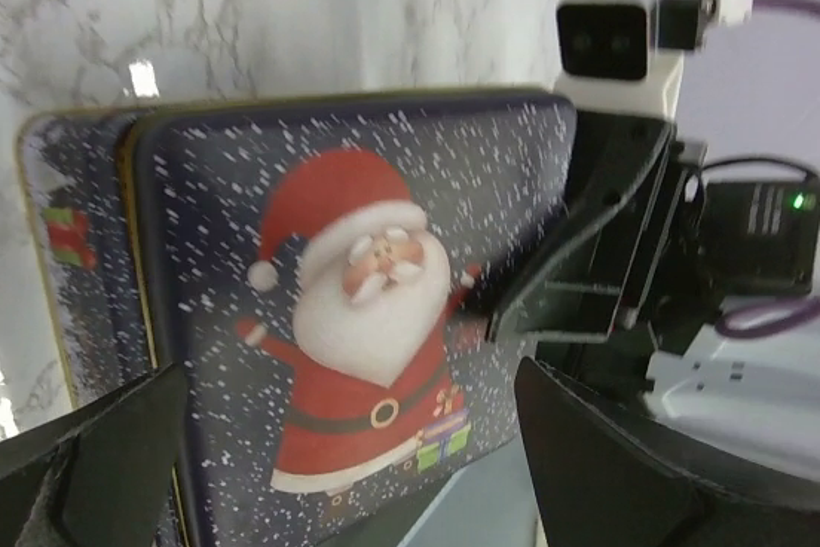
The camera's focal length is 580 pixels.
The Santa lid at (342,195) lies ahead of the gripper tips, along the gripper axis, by 5.8 cm.
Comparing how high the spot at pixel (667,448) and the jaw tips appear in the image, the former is lower.
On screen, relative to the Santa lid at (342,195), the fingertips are lower.
